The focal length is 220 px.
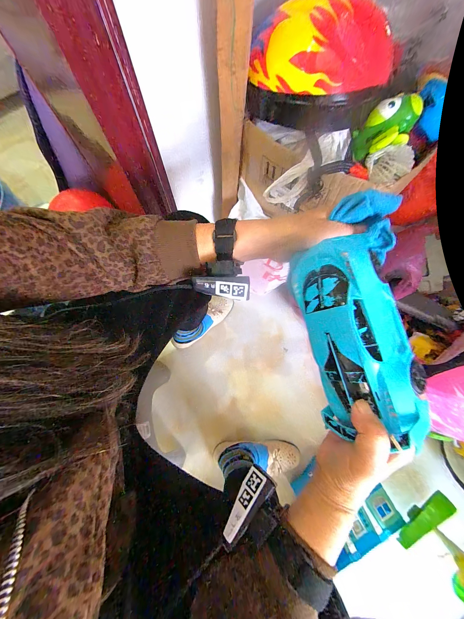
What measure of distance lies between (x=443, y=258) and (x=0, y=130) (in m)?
1.858

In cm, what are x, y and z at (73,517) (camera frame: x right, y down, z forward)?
(-9.0, 11.8, 12.6)

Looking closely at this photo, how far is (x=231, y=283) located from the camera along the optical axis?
0.260 metres

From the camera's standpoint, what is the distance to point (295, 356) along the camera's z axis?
0.713 meters

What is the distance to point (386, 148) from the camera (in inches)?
12.93

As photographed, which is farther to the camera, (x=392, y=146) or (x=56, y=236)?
(x=392, y=146)

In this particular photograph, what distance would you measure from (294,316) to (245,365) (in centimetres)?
22.6

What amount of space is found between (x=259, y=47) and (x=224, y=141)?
0.423 feet

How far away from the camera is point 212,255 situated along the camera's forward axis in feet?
0.875

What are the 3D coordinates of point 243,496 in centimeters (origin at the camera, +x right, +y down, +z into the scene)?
(1.1, 19.2, 22.8)

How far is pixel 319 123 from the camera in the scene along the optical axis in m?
0.324

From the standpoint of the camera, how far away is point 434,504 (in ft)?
1.678

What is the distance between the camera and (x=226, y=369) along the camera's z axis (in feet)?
2.422

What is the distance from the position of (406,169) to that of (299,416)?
24.27 inches

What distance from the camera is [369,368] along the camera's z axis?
0.184 metres

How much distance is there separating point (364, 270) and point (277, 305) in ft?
1.797

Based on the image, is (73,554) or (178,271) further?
(178,271)

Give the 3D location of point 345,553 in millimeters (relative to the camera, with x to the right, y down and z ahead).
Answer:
(272, 586, 533)

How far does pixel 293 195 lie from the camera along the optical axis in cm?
37.0

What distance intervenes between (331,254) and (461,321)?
2.076 ft

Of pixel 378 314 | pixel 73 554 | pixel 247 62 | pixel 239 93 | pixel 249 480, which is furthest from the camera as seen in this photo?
pixel 239 93

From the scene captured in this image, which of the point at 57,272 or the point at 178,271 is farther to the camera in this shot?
the point at 178,271

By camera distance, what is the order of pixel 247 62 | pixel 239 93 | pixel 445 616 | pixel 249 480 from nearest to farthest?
pixel 249 480 → pixel 247 62 → pixel 239 93 → pixel 445 616
